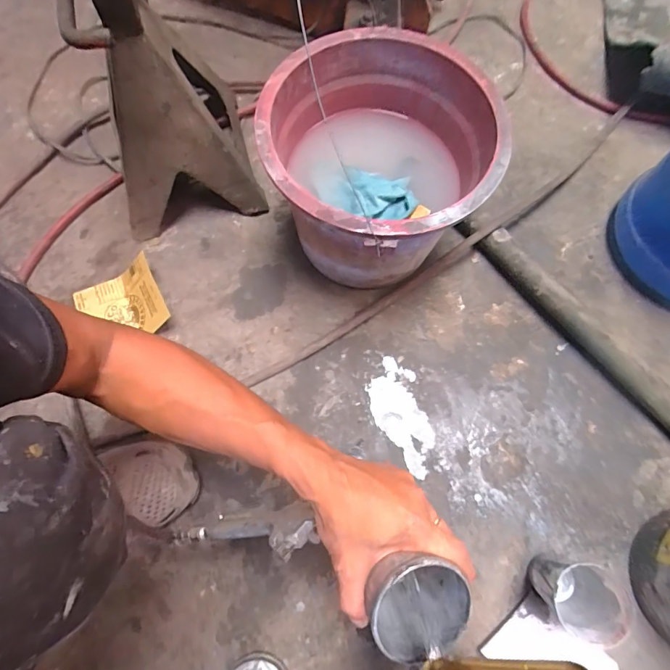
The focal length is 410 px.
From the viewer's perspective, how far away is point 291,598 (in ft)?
1.638

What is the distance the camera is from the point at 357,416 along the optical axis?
0.571 metres

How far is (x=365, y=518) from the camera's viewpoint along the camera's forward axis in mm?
315

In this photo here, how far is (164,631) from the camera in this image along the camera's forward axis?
1.601ft

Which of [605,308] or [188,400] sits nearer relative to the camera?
[188,400]

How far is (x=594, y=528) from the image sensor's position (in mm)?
525

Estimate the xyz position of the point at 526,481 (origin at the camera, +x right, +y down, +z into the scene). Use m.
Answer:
(0.259, 0.198, 0.550)

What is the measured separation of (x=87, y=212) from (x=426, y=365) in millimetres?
605

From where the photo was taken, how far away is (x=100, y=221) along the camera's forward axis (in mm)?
677

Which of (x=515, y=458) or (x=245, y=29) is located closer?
(x=515, y=458)

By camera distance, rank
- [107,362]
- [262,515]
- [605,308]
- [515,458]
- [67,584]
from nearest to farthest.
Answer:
[67,584]
[107,362]
[262,515]
[515,458]
[605,308]

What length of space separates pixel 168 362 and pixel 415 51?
464 millimetres

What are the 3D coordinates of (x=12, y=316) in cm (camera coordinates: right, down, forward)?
(-19.7, -1.1, 24.8)

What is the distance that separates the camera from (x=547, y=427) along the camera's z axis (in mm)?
570

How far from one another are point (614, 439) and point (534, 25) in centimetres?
75.2

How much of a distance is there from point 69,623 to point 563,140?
87.6 cm

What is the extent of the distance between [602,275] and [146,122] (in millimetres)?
697

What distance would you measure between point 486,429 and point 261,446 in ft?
1.200

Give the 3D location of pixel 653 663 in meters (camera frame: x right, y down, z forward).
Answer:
(0.383, 0.395, 0.488)

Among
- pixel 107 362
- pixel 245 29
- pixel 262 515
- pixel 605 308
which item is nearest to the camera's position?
pixel 107 362

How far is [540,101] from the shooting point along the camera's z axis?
72.7 cm

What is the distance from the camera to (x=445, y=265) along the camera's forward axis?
2.083 feet

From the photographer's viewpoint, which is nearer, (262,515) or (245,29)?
(262,515)
